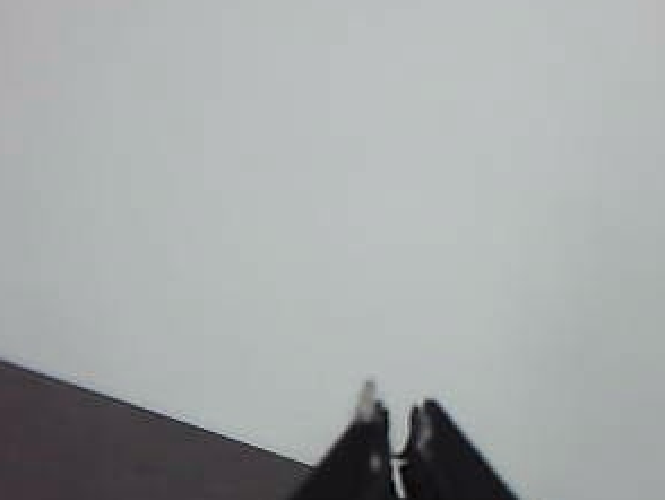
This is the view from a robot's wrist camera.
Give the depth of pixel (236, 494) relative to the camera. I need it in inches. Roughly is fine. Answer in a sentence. The camera is separated from pixel (236, 494) by 30 inches.
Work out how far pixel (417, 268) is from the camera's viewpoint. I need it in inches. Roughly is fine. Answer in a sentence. The camera is separated from pixel (417, 268) by 32 inches.
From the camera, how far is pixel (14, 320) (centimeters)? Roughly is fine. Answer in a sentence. Pixel (14, 320) is at a depth of 78 centimeters.
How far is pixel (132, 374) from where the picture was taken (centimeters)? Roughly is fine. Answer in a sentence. The depth of pixel (132, 374) is 81 centimeters.
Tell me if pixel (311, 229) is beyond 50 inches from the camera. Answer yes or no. no
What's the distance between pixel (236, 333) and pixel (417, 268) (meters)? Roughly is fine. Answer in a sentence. The real-world distance between pixel (236, 333) and pixel (417, 268) is approximately 0.15 meters.
